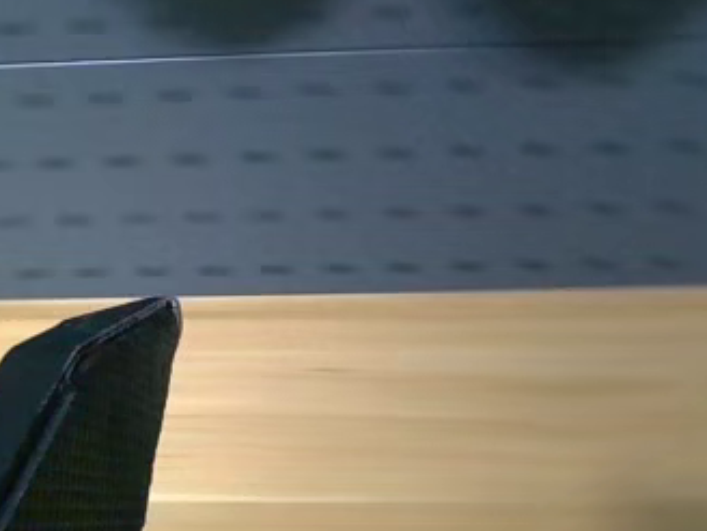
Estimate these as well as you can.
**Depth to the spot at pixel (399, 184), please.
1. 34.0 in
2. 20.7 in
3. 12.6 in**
3

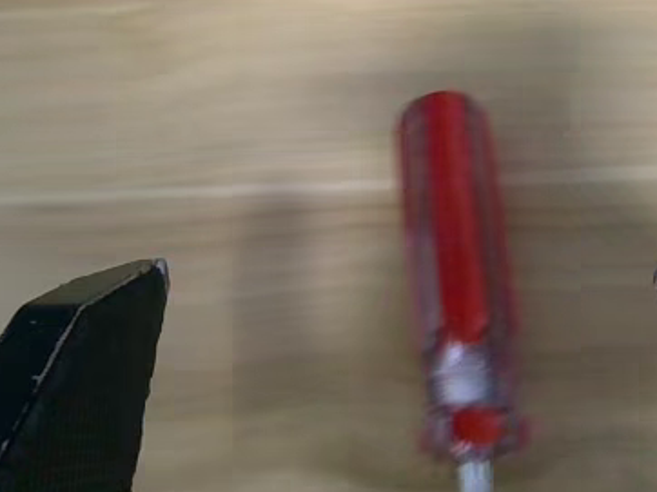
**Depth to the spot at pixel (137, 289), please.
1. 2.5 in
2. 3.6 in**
2

